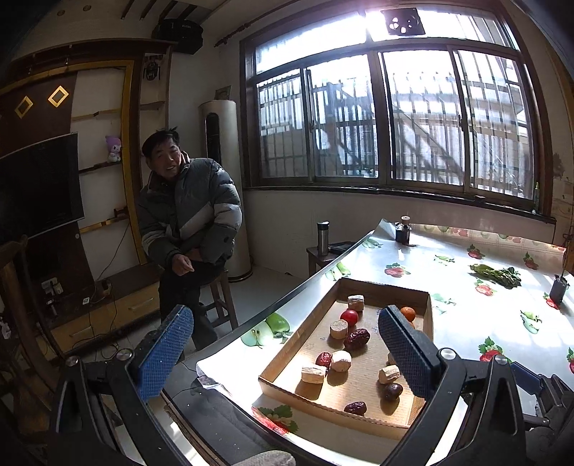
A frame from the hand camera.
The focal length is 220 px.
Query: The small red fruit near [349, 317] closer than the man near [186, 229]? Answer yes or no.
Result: yes
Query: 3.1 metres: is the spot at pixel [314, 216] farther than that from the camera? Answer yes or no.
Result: no
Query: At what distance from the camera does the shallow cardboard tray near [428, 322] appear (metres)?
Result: 0.305 metres
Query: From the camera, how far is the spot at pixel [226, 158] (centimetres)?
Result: 177.3 centimetres
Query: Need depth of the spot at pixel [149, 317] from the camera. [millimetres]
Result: 1415 millimetres
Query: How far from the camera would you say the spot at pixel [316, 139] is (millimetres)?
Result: 1707 millimetres
